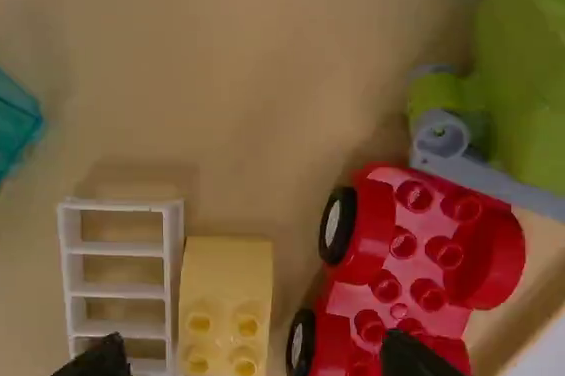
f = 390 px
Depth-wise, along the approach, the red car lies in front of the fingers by 38mm.
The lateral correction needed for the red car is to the right.
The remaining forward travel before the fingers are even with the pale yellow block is 37mm.
